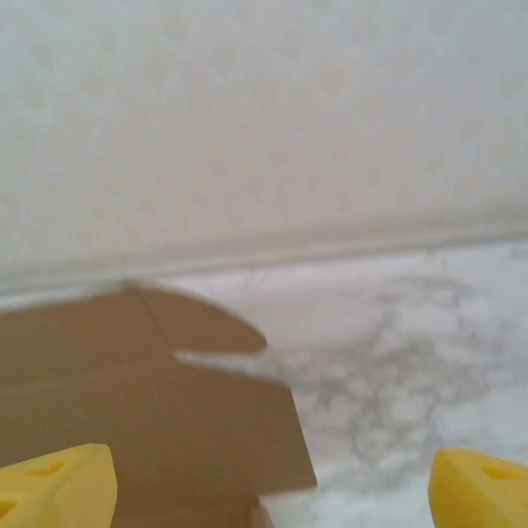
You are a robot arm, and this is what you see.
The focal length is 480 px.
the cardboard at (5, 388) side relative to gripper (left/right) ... left
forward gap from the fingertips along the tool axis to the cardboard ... 4.1 inches
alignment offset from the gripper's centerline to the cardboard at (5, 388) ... left 4.8 inches, down 2.4 inches
